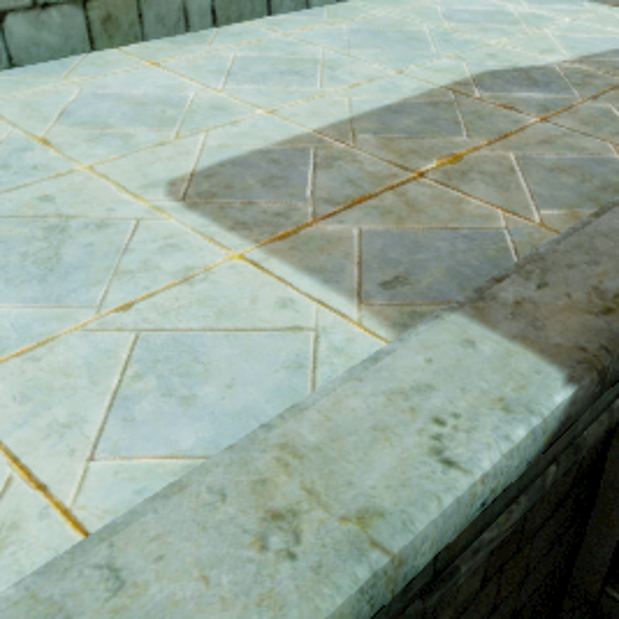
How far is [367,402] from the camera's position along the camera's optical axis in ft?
6.65

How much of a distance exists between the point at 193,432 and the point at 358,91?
2862mm

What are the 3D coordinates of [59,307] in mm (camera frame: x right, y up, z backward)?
(-815, 1, -2581)

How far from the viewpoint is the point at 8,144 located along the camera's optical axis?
369 cm

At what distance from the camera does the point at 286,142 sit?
374 cm

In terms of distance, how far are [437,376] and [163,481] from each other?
2.62ft

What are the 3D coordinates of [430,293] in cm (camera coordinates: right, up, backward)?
(44, 5, -262)

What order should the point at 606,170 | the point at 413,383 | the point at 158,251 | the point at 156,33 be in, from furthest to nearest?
1. the point at 156,33
2. the point at 606,170
3. the point at 158,251
4. the point at 413,383

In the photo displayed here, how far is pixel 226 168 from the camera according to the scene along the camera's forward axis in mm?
3489

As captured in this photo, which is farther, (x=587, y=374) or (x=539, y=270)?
(x=539, y=270)

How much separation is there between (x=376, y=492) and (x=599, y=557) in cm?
368

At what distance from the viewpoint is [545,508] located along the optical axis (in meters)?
3.78

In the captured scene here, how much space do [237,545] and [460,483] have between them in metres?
0.55

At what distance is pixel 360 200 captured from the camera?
322cm

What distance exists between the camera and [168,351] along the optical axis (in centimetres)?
237

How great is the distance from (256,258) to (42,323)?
0.77 m

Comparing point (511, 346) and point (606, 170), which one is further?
point (606, 170)

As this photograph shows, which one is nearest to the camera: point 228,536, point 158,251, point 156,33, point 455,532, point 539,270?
point 228,536

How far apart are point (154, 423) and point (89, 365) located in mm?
349

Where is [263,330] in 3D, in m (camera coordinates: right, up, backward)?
(-0.14, -0.07, -2.46)

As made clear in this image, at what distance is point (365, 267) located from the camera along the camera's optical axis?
277 centimetres

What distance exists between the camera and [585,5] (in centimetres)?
623
